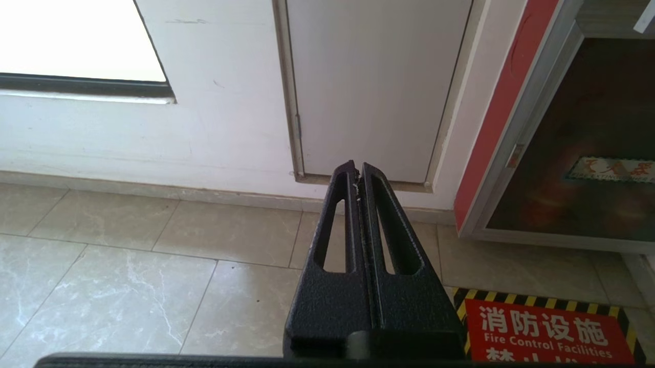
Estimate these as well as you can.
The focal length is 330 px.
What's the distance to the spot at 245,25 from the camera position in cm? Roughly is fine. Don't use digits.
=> ninety-six centimetres
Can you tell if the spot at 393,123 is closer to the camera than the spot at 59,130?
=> yes
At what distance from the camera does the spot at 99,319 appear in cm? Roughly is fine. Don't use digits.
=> one hundred twenty-two centimetres
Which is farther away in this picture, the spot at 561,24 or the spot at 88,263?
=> the spot at 88,263
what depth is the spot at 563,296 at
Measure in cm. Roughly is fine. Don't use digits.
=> one hundred twenty-two centimetres
